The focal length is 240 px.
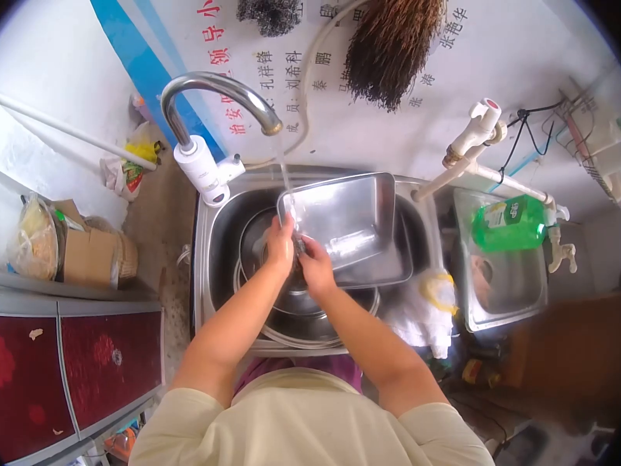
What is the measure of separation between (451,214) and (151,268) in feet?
4.930

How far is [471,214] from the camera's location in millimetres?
541

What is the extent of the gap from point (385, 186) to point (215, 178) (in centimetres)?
34.7

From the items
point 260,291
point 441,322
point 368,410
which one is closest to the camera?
point 368,410

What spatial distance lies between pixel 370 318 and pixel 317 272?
122 millimetres

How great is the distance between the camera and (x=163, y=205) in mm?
1293

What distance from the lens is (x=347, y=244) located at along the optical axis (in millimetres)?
544

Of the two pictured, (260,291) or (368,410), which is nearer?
(368,410)

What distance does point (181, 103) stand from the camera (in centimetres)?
30.4

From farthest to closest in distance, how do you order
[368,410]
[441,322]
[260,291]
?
[441,322]
[260,291]
[368,410]

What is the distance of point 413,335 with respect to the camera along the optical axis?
42.9 centimetres

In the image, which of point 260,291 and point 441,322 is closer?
point 260,291

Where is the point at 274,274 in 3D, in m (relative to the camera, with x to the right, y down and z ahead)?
(-0.062, 0.070, 0.402)

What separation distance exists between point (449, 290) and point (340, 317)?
26.6 cm

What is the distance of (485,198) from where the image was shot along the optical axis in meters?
0.567

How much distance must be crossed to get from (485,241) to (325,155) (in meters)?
0.466

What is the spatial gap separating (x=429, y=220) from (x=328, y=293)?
295 mm

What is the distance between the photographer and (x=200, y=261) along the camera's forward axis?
43.4 cm

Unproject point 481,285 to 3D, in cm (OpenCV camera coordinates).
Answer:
(53.2, 15.3, 58.7)

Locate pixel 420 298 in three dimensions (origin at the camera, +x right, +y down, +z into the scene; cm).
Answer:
(23.5, 13.5, 45.7)

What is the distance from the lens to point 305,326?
0.584 m

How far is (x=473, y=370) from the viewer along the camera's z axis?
1.060 metres
